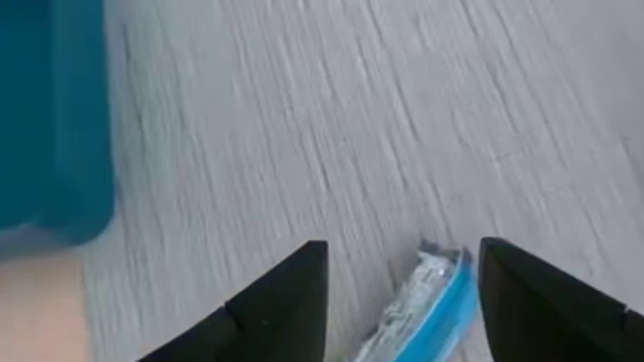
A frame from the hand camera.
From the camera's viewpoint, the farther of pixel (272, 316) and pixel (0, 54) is pixel (0, 54).
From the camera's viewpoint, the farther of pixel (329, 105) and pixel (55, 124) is pixel (329, 105).
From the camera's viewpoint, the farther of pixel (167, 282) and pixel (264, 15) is pixel (264, 15).
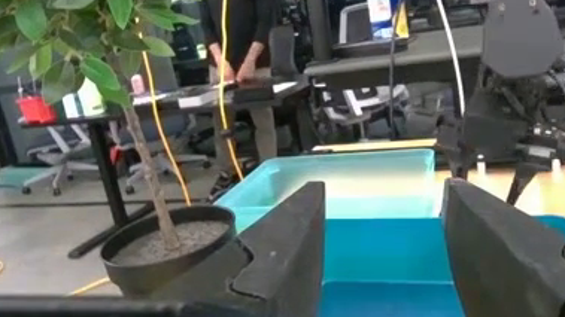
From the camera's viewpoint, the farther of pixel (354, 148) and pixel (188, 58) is pixel (188, 58).
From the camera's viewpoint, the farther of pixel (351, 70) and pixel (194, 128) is pixel (194, 128).
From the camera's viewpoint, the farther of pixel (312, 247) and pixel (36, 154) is pixel (36, 154).
